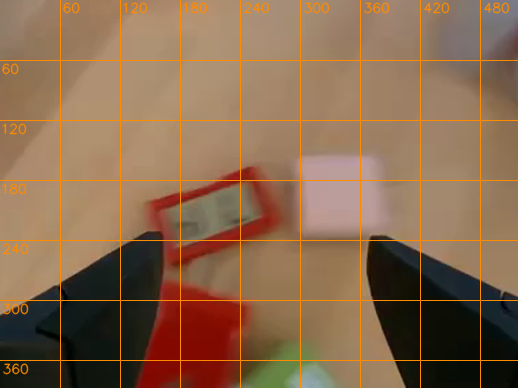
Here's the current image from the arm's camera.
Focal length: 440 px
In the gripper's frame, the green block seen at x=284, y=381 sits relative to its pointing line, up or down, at 9.2 cm down.
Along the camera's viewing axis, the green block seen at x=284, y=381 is 18.7 cm out.
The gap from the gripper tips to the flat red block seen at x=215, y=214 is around 12.0 cm.
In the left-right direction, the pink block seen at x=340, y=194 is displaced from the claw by 4.9 cm right.
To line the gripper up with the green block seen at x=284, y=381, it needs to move 1.6 cm right.
